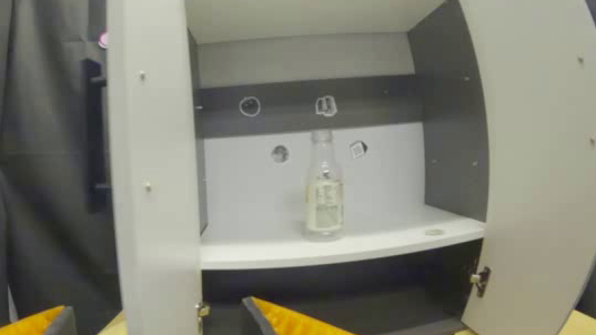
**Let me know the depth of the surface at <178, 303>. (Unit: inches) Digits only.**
13.8

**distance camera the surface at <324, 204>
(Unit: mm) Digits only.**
621

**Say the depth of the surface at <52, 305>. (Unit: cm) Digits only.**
88.9

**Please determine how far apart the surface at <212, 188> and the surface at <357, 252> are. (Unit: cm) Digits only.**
40.1

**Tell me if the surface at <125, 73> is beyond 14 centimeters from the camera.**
Yes

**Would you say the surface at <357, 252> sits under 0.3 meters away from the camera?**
No

